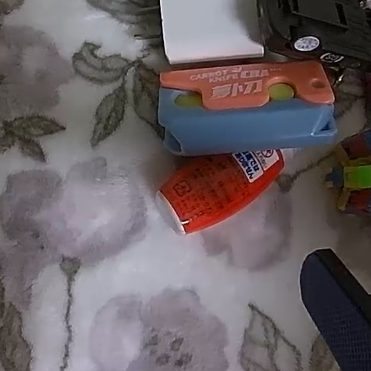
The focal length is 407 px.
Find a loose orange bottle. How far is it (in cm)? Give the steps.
Pixel: (217, 190)
Edges: (211, 156), (241, 210)
Apparent size = √((241 − 211)² + (210 − 156)²) = 62 px
Real size ≈ 2.5 cm
Distance from the camera = focal length × real size / apparent size = 407 × 2.5 / 62 = 16.4 cm
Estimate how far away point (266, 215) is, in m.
0.172
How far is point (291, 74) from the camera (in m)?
0.151
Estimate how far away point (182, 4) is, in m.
0.168
